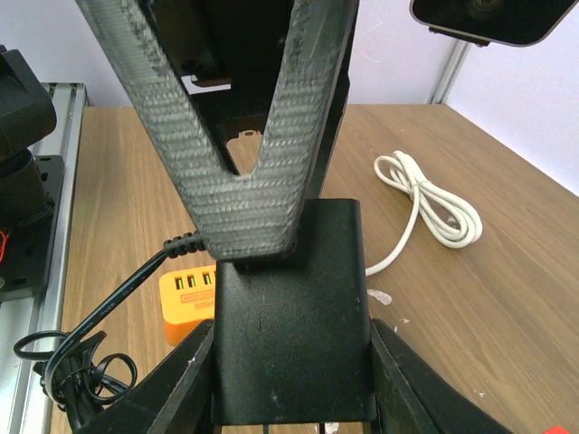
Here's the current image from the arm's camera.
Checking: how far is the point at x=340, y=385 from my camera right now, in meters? 0.073 meters or so.
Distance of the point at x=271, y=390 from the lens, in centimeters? The point at x=271, y=390 sits about 7.3 centimeters away.
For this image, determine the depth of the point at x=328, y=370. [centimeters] About 7.4 centimeters from the camera.
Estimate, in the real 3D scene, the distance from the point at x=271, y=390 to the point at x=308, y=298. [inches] The distance is about 0.8 inches.
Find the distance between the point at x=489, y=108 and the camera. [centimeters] Looks like 70.2 centimeters.
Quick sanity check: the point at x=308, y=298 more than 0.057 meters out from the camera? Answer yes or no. Yes.
